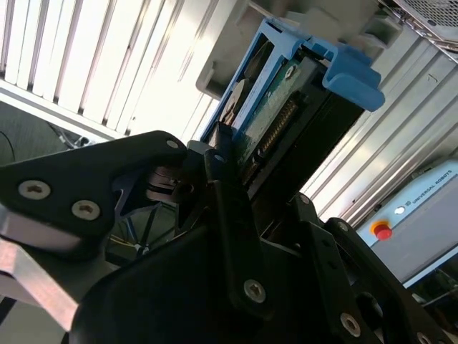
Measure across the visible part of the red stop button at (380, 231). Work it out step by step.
Actual size ≈ 3.1 cm
Edge pixels: (373, 231), (391, 231)
Size in pixels = 391 - 373 = 18 px
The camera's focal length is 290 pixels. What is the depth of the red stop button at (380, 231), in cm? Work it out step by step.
Depth = focal length × actual size / size in pixels = 290 × 3.1 / 18 = 49.9 cm
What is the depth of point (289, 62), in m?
0.124
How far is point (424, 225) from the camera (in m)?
0.542
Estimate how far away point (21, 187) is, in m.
0.065
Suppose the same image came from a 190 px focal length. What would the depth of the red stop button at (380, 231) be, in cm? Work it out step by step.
Depth = focal length × actual size / size in pixels = 190 × 3.1 / 18 = 32.7 cm
